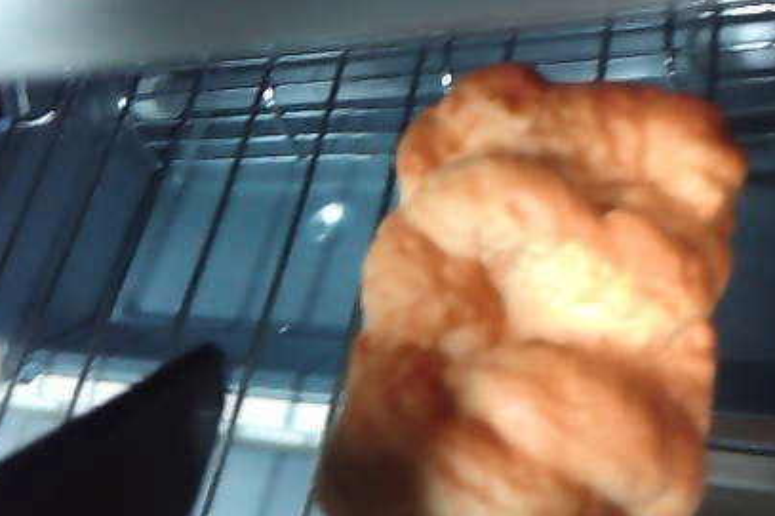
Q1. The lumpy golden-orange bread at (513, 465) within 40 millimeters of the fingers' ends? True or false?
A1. true

